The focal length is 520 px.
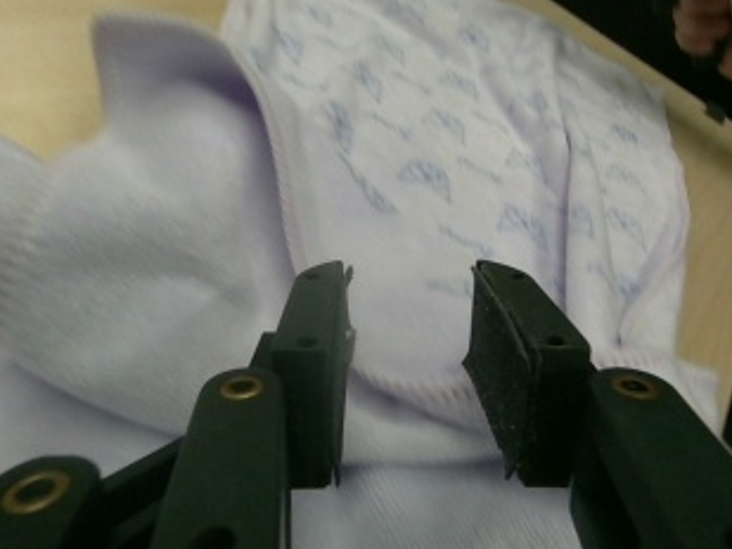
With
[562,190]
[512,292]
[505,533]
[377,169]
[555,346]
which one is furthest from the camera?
[562,190]

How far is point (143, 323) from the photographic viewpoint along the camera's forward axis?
0.409 ft

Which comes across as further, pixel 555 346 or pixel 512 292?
pixel 512 292

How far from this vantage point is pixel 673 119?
17.85 inches

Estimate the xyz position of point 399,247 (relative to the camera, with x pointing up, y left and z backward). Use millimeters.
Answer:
(11, -13, -207)

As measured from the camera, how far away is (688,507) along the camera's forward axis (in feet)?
0.168

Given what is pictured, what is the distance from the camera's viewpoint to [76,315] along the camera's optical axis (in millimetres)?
114

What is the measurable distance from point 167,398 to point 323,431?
0.056 metres

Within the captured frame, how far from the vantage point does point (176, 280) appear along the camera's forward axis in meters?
0.141

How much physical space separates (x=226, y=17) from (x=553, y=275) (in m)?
0.214

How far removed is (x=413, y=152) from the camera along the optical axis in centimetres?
25.0

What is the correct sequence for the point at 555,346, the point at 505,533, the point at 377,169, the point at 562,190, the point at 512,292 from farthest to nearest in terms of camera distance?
the point at 562,190, the point at 377,169, the point at 505,533, the point at 512,292, the point at 555,346

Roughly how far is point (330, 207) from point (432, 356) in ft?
0.238

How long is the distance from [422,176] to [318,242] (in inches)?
2.95

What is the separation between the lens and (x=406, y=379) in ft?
0.530

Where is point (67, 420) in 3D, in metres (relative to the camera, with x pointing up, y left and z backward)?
(-0.030, 0.062, -0.106)

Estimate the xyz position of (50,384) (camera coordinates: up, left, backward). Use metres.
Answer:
(-0.024, 0.068, -0.110)

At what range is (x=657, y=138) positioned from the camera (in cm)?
39.7

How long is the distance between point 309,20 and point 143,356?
25.1 cm

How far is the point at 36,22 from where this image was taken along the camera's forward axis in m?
0.222

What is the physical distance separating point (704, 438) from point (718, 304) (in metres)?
0.265

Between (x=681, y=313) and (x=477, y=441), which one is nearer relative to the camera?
(x=477, y=441)

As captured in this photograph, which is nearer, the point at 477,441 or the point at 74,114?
the point at 477,441
